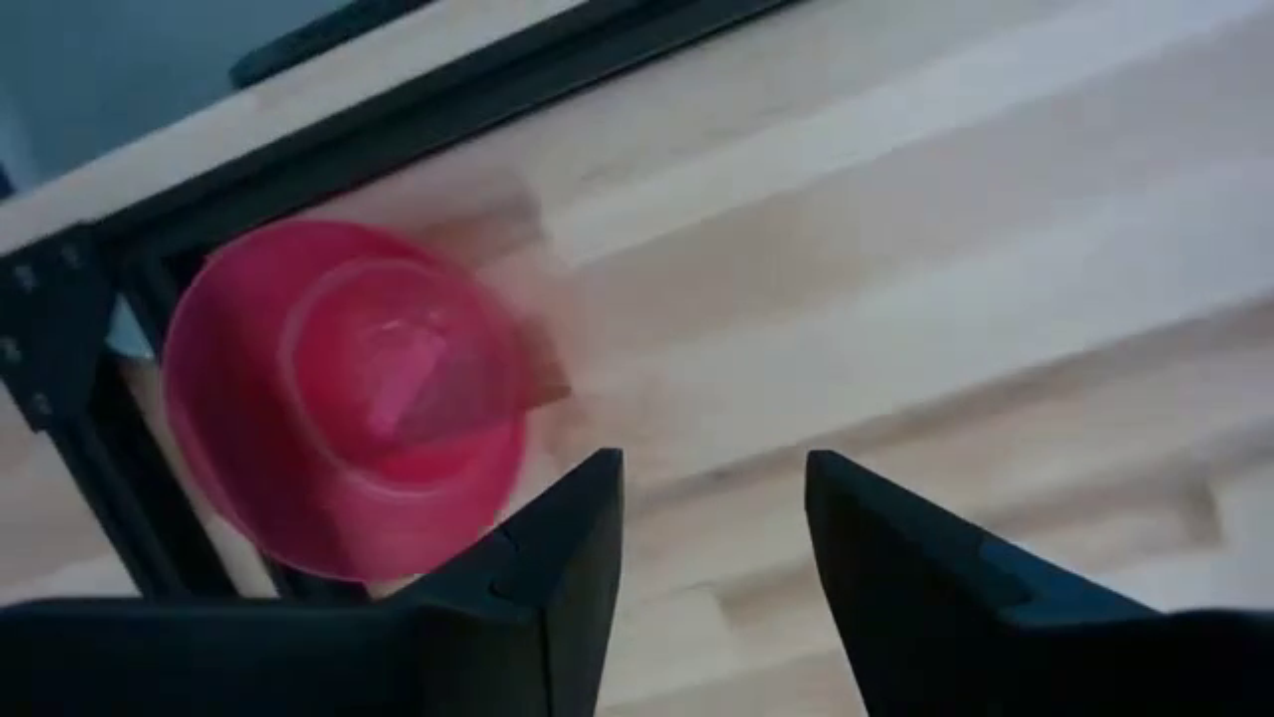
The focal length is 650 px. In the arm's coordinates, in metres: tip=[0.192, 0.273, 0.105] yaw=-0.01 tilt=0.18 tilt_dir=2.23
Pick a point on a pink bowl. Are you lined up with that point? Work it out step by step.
Pink bowl: at (351, 399)
Going straight down, the gripper lands at: (711, 347)
Error right in the picture ~ -0.134 m
Error up in the picture ~ -0.020 m
Picture right, in the arm's axes = (cos(yaw), sin(yaw)) = (cos(-0.01), sin(-0.01)) = (1.000, -0.010)
Picture up, in the arm's axes = (-sin(yaw), cos(yaw)) = (0.010, 1.000)
Move = error right * picture right + error up * picture up = -0.134 * (1.000, -0.010) + (-0.020) * (0.010, 1.000) = (-0.134, -0.019) m
Target = tip + move = (0.192, 0.273) + (-0.134, -0.019) = (0.058, 0.254) m
Length of the move = sqrt((-0.134)**2 + (-0.019)**2) = 0.135 m
Lined up (within 0.02 m)? 0.135 >= 0.02, so no
